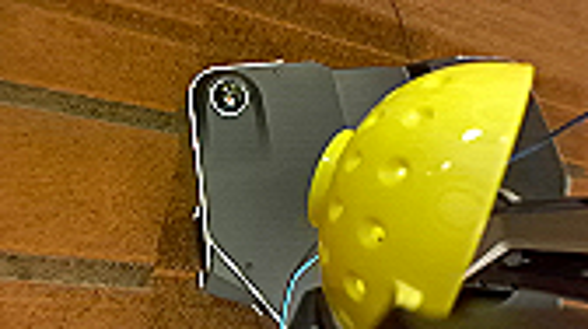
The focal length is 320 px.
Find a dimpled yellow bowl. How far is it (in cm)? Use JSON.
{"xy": [421, 190], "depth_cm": 7.3}
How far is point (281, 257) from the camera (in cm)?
43.0
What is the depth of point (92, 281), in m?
0.623
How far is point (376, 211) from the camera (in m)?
0.081
